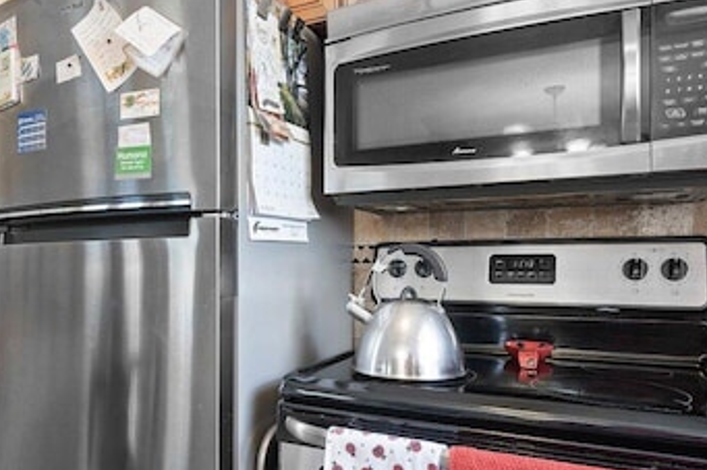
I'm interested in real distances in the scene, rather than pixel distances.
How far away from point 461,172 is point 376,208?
0.28m

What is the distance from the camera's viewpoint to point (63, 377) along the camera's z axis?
1.17 metres

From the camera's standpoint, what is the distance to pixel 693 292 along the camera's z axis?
1.38m

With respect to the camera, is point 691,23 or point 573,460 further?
point 691,23

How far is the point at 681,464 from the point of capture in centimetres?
85

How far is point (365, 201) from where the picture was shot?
4.56 ft

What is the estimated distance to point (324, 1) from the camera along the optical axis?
1469 millimetres

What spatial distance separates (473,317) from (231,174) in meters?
0.78

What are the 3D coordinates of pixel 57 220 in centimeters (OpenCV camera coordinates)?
(-68, -3, 124)

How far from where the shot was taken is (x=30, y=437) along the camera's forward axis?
120 centimetres

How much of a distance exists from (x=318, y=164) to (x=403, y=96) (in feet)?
0.92

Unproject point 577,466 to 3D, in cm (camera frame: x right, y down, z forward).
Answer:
(32, 34, 87)

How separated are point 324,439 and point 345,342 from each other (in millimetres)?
593

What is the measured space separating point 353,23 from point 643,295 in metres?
0.93

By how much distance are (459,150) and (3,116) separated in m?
1.08

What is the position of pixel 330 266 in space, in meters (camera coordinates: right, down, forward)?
(-0.07, 0.09, 1.55)

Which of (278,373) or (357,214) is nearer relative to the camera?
(278,373)

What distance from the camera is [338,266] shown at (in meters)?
1.61

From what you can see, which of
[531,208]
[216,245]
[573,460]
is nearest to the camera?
[573,460]

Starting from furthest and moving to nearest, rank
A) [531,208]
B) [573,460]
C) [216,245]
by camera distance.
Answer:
[531,208]
[216,245]
[573,460]

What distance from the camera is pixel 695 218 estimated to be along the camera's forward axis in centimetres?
144

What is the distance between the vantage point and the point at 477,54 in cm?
128

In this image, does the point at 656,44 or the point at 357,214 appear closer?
the point at 656,44
